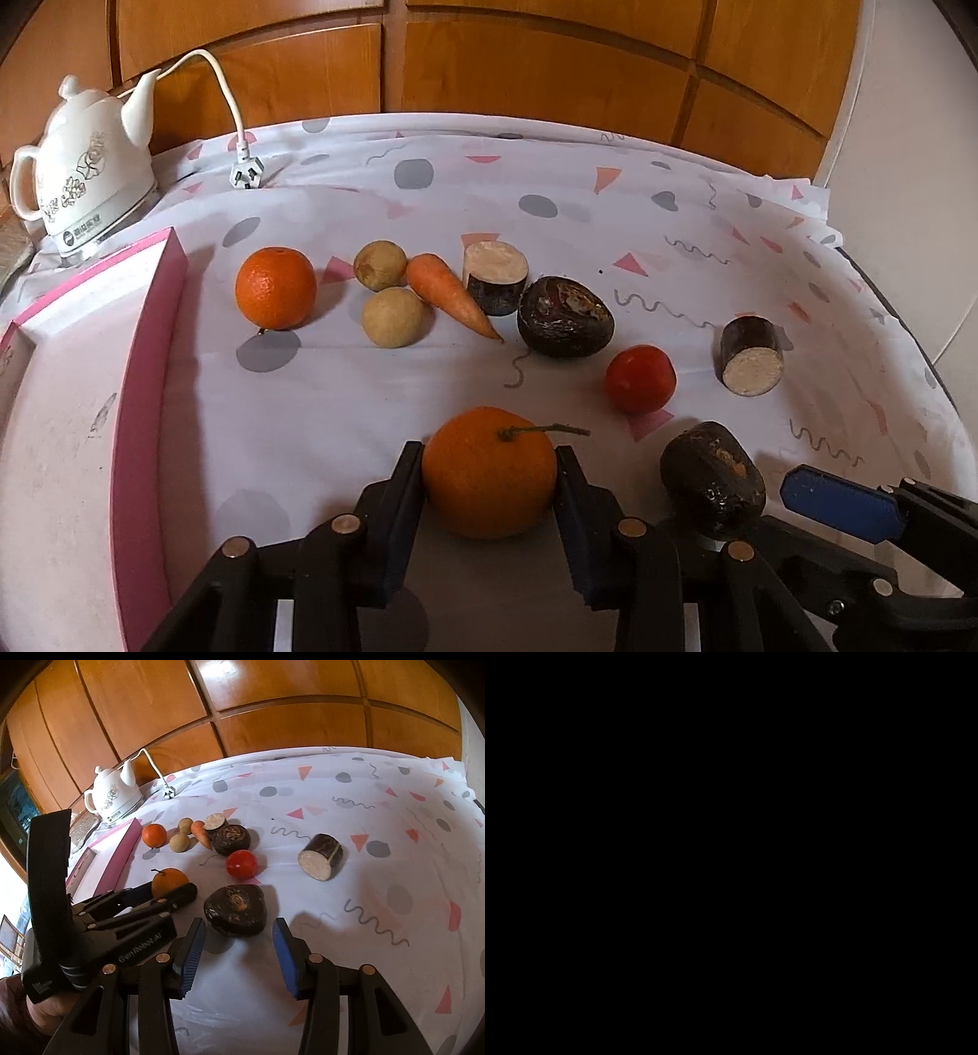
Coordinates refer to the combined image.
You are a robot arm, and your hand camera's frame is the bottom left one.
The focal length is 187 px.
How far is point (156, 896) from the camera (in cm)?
17.1
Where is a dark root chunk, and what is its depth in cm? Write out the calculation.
Location: (235, 911)
Opposite edges: (204, 914), (266, 908)
Apparent span = √((266 - 204)² + (914 - 908)²) = 62 px
True span ≈ 4.6 cm
Depth = focal length × true span / apparent span = 187 × 4.6 / 62 = 13.9 cm
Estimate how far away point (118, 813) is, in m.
0.438
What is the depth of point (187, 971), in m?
0.072
